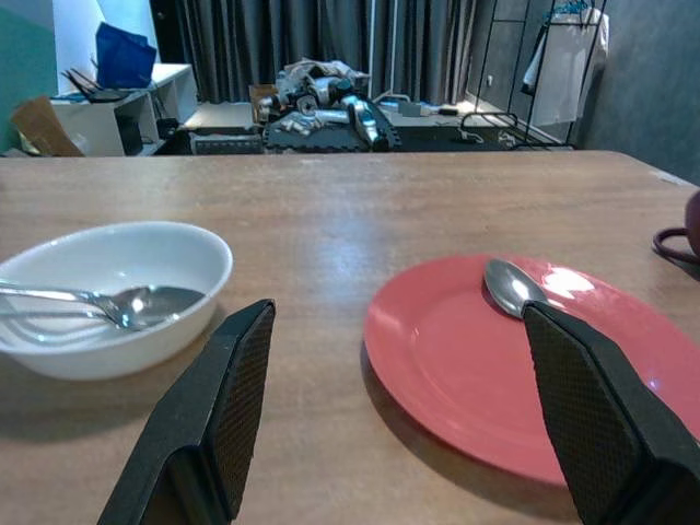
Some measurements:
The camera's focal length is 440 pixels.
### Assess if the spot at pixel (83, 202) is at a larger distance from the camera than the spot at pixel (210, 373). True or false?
true

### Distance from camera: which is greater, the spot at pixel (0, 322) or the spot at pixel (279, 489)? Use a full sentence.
Of the spot at pixel (0, 322) and the spot at pixel (279, 489), the one sitting further away is the spot at pixel (0, 322).

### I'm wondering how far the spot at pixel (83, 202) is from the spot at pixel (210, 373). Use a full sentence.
The segment joining the spot at pixel (210, 373) and the spot at pixel (83, 202) has a length of 0.498 m.

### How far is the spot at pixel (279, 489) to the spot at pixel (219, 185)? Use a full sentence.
The vector from the spot at pixel (279, 489) to the spot at pixel (219, 185) has a length of 0.420 m.

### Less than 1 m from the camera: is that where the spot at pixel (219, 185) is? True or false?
true

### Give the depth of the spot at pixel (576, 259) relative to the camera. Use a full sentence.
From the viewpoint of this photo, the spot at pixel (576, 259) is 0.392 m away.

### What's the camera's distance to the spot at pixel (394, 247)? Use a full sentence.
The spot at pixel (394, 247) is at a depth of 0.404 m.

